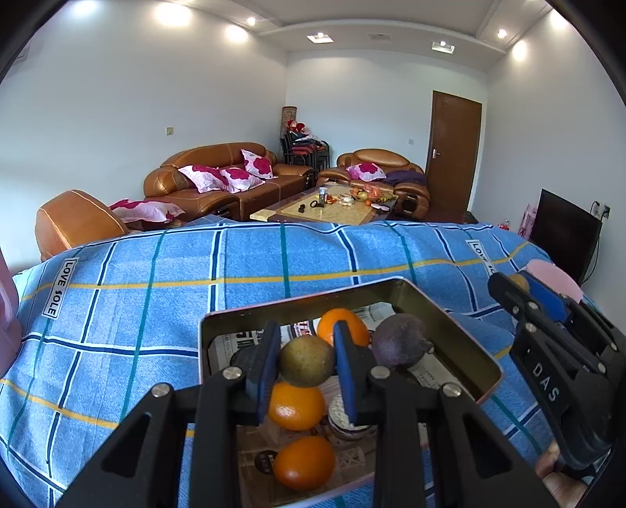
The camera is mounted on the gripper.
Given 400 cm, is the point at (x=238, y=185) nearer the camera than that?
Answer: Yes
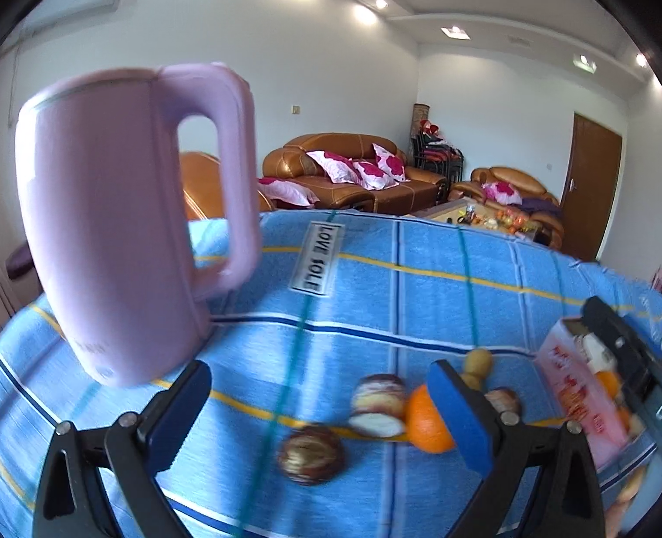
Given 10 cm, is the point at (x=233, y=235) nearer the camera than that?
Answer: No
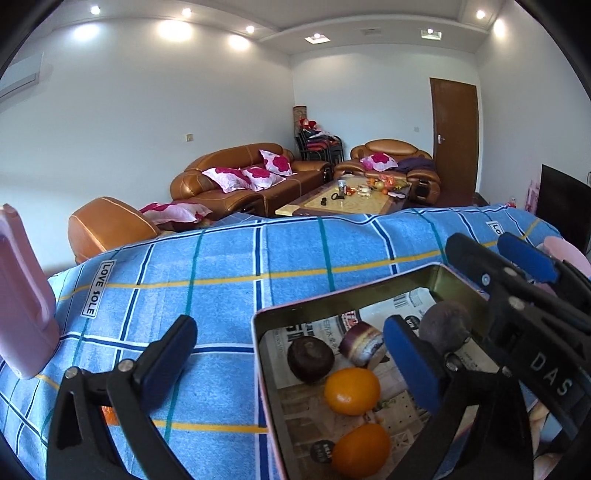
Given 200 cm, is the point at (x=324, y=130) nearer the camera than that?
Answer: No
